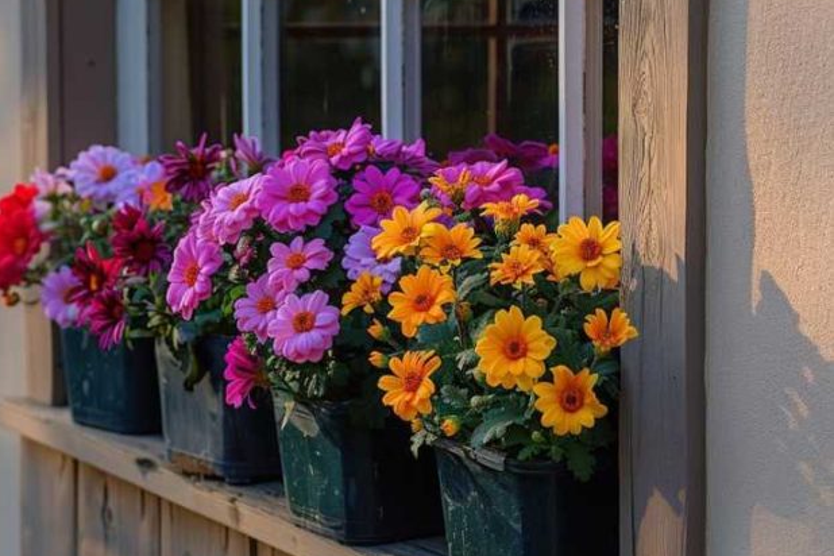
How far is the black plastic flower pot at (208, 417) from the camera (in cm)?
268.0
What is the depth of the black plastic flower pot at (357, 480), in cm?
240.8
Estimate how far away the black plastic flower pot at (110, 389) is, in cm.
299.2
